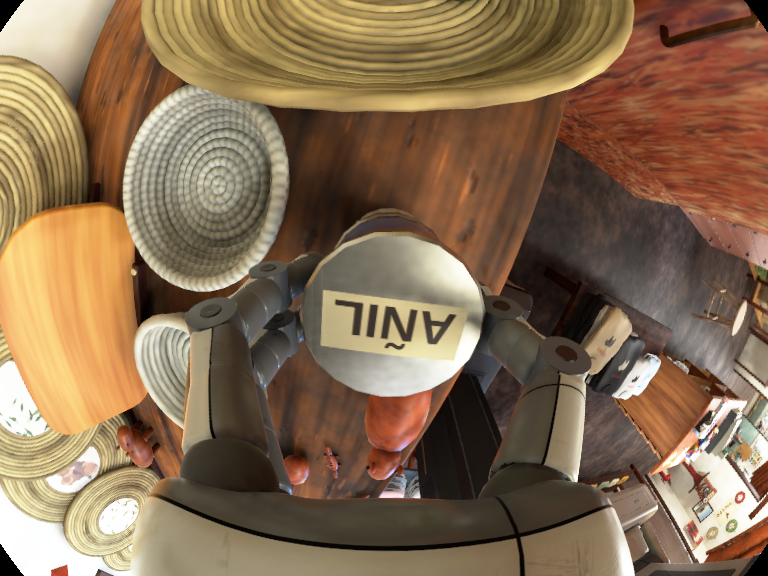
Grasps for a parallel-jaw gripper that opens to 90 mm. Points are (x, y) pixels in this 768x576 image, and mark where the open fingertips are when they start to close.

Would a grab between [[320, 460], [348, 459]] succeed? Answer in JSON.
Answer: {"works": true}

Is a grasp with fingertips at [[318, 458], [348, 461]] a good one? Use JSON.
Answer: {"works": true}

